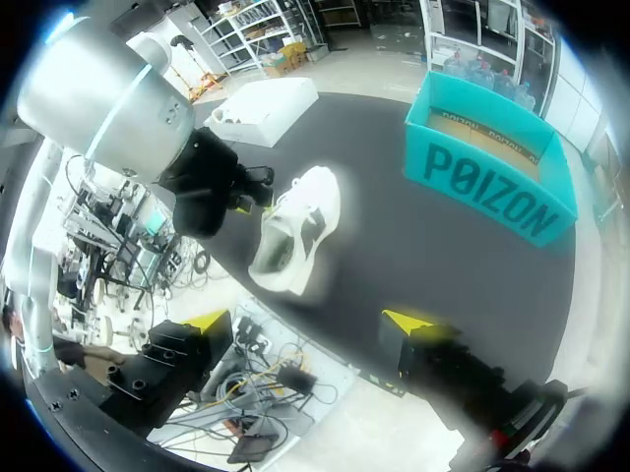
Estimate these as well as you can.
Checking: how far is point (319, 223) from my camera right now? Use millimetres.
380 mm, roughly.
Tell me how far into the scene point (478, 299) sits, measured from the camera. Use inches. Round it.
About 11 in.
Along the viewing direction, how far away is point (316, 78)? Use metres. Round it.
I'd say 2.20 m.
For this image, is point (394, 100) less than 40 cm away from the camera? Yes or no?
No.
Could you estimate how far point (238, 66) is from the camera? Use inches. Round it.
127 in from the camera.
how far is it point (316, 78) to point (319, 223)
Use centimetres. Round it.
I'd say 282 cm.
